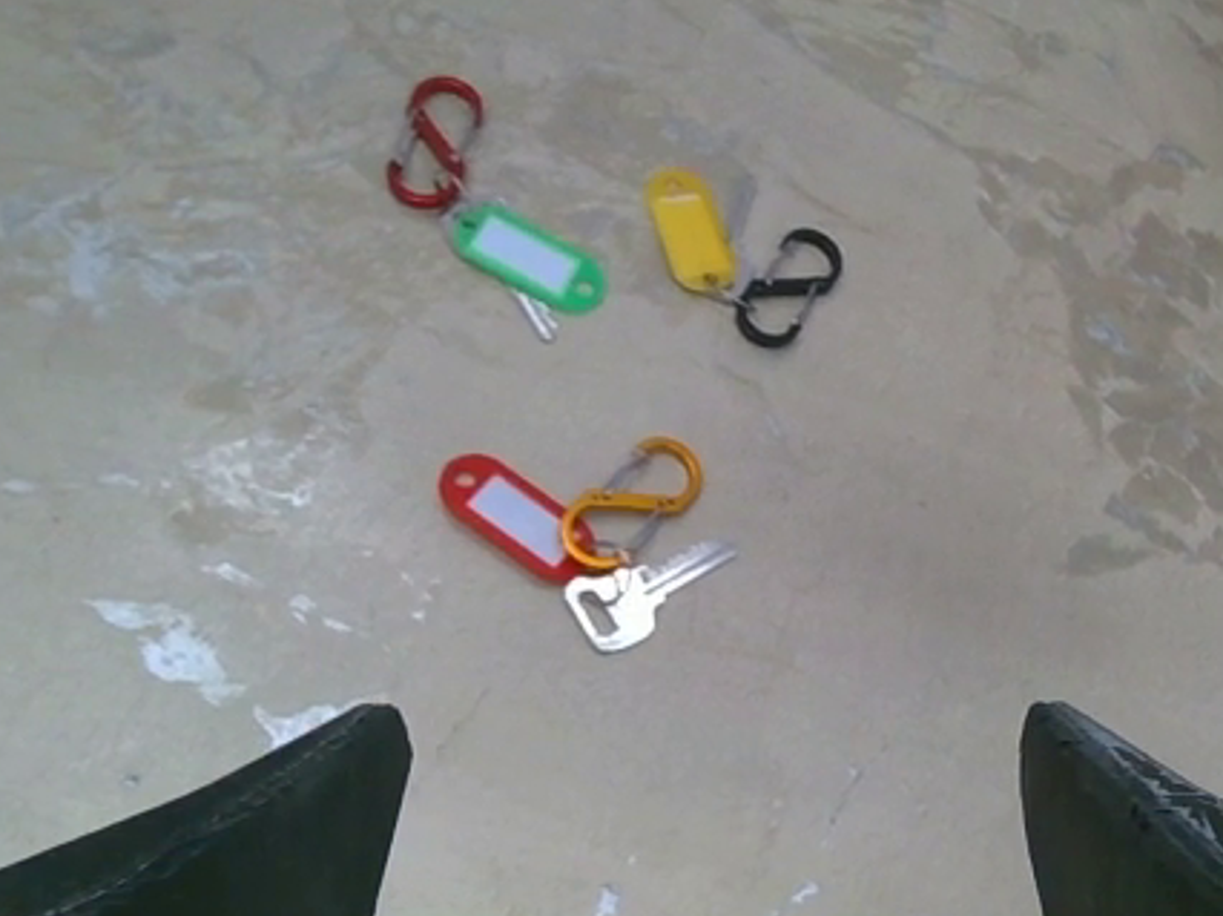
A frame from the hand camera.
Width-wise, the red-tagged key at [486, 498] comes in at 2.0cm.
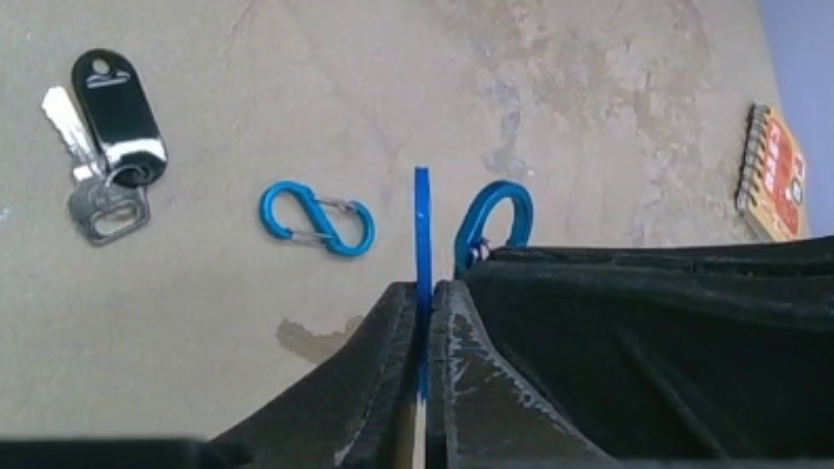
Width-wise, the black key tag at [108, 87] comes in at 2.0cm.
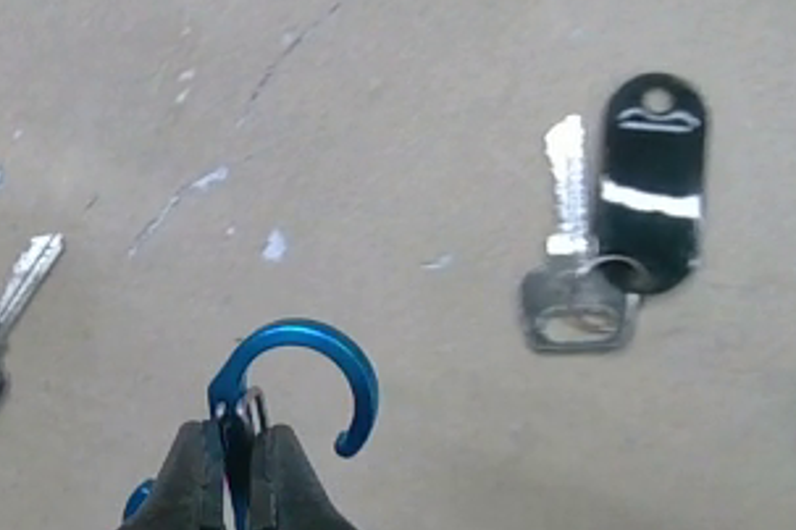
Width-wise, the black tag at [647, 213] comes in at 2.2cm.
